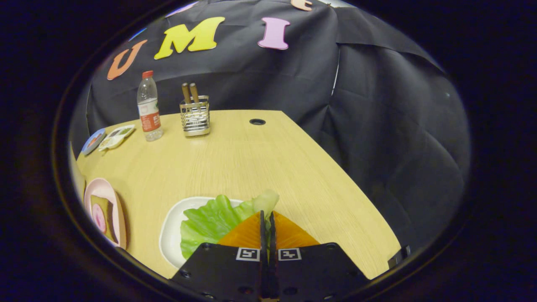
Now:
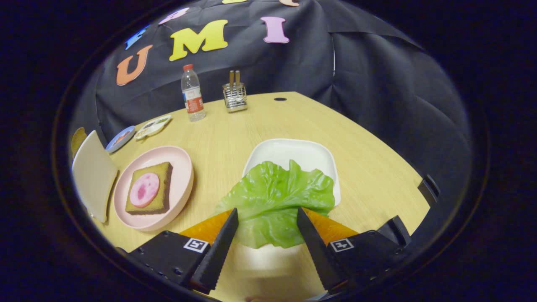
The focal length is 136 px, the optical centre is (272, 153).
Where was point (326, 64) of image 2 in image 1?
[325, 81]
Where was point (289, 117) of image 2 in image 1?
[251, 157]
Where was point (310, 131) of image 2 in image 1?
[269, 191]
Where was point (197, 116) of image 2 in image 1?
[152, 135]
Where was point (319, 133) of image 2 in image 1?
[283, 195]
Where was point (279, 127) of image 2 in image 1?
[228, 177]
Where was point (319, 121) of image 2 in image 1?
[291, 169]
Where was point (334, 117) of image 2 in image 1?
[317, 160]
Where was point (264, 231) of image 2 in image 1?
out of view
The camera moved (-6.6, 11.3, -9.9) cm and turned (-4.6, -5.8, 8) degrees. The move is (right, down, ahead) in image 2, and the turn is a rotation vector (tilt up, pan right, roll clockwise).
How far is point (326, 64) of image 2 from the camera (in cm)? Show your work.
Match in image 1: (325, 81)
Lens distortion: too large to triangulate
Estimated depth ~ 66.6 cm
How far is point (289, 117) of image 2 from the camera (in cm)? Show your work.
Match in image 1: (251, 157)
Lens distortion: too large to triangulate
Estimated depth ~ 38.9 cm
